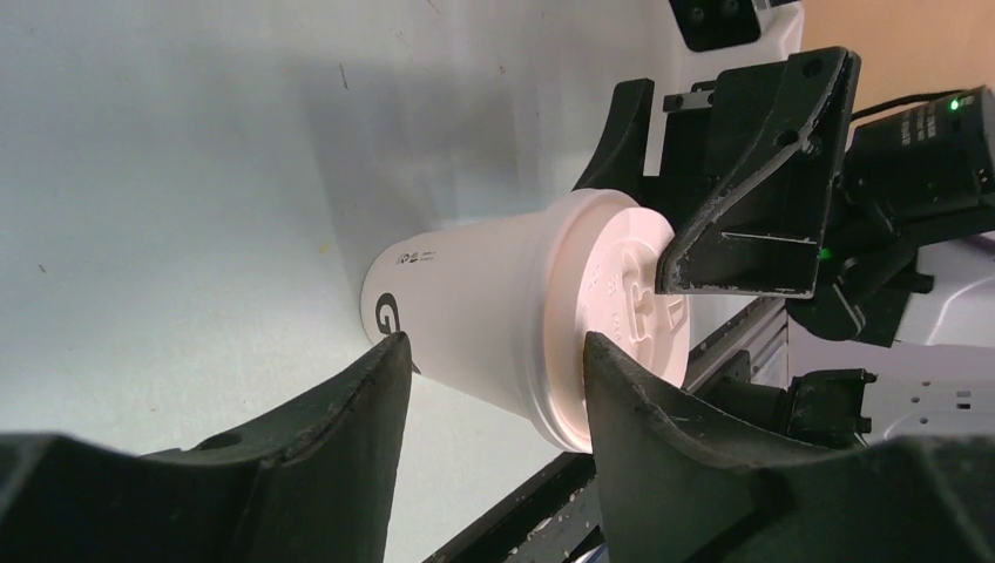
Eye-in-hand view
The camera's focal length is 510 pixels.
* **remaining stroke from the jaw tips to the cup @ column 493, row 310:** 1.2 cm
